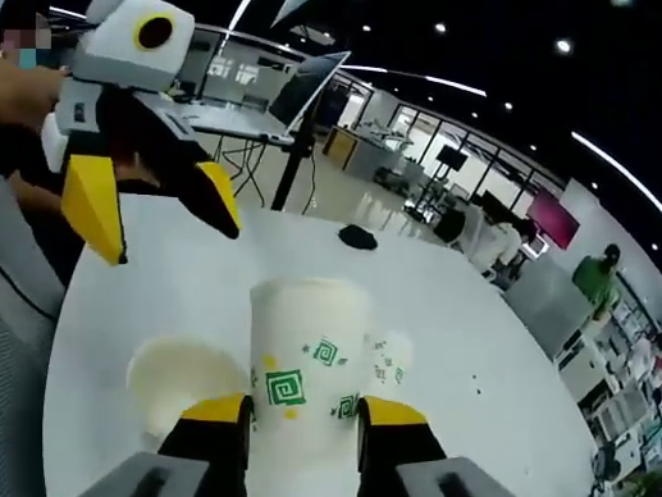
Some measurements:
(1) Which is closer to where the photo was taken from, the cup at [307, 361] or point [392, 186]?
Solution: cup at [307, 361]
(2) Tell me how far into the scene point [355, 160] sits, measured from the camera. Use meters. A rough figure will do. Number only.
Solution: 4.7
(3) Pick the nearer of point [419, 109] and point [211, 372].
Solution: point [211, 372]
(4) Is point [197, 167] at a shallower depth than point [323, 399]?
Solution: no
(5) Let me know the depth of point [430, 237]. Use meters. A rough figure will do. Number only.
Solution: 4.0
